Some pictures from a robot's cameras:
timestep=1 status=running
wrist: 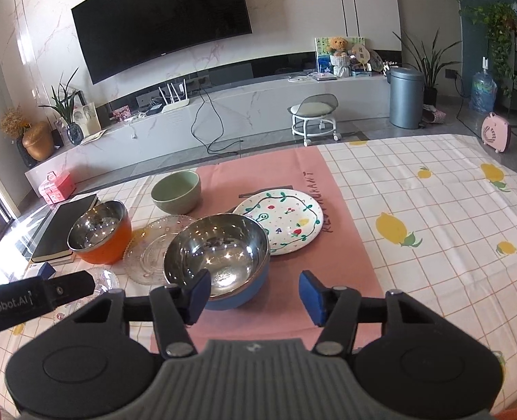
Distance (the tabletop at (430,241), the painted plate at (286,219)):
225 millimetres
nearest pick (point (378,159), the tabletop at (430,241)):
The tabletop at (430,241)
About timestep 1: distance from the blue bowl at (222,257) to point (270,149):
1244 millimetres
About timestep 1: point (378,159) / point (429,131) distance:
1307 millimetres
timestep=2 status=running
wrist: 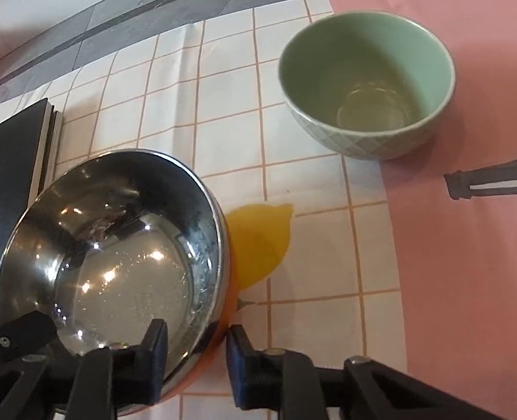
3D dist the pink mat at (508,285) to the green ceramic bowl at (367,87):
144 millimetres
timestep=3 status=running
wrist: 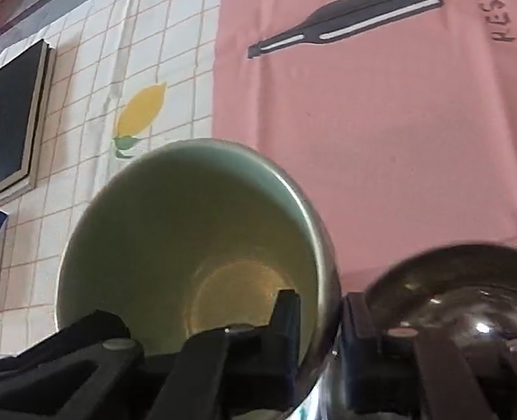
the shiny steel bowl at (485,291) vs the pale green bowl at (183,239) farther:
The shiny steel bowl
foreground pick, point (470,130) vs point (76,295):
Point (76,295)
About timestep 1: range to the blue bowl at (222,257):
310 millimetres
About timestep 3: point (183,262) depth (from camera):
185 millimetres
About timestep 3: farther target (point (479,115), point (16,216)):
Point (16,216)
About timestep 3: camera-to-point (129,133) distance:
522 millimetres
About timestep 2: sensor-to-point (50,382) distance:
73 millimetres
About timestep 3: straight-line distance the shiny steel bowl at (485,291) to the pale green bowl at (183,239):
132 millimetres
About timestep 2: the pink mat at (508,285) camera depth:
173 millimetres
